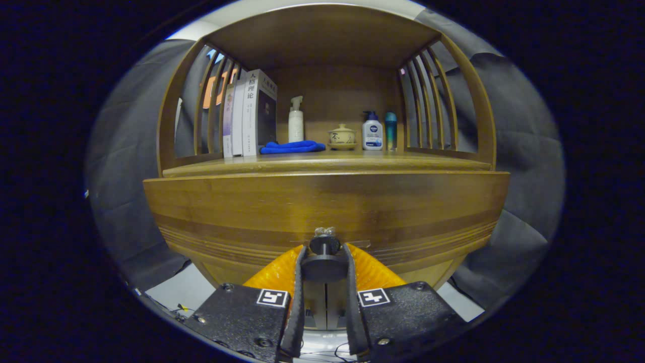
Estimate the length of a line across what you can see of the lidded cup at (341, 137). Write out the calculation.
Actual span ≈ 7.2 cm
Edges: (329, 137), (355, 137)
Span in the image = 355 − 329 = 26 px
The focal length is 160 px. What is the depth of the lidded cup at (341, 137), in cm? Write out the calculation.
Depth = focal length × actual span / span in the image = 160 × 7.2 / 26 = 44.3 cm
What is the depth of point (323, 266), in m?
0.095
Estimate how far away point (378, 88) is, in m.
0.444
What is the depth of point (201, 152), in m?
0.264
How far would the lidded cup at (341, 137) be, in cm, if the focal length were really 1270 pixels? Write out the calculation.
Depth = focal length × actual span / span in the image = 1270 × 7.2 / 26 = 351.7 cm
